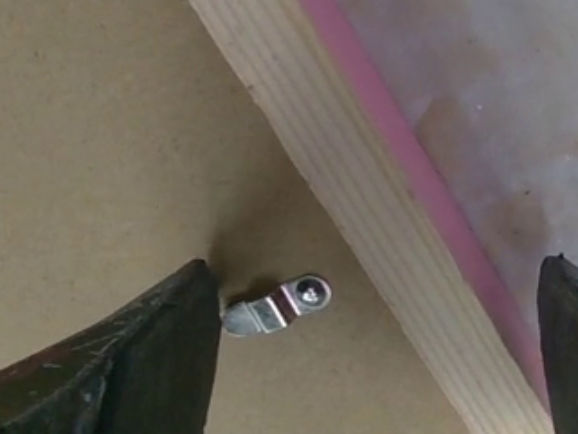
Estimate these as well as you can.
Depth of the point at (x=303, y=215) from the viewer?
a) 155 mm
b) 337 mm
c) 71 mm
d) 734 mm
a

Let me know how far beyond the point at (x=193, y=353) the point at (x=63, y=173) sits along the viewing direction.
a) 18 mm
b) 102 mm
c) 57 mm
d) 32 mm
d

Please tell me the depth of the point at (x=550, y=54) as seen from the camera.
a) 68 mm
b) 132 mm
b

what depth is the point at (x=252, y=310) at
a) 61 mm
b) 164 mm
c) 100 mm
b

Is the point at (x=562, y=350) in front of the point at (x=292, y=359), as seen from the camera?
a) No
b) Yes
b

